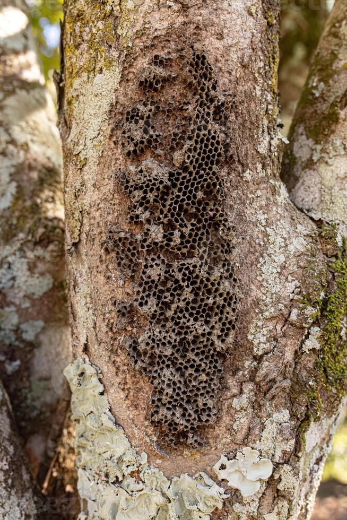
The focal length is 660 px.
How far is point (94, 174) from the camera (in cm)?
35.4
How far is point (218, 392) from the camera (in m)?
0.336
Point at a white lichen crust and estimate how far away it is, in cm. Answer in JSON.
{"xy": [244, 470], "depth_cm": 33.5}
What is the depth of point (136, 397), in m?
0.345
